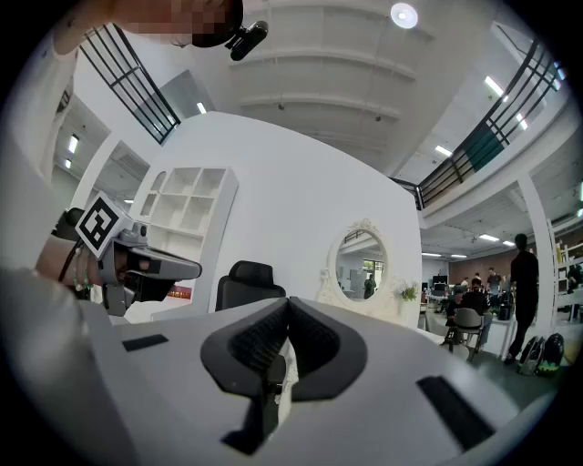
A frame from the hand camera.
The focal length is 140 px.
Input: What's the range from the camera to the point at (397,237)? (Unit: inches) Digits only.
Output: 42.4
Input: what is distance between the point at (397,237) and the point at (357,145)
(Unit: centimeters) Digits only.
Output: 438.4
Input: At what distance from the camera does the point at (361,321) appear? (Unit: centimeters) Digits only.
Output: 6.6
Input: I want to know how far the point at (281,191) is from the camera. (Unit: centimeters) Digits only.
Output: 129.6
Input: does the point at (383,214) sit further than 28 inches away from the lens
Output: Yes
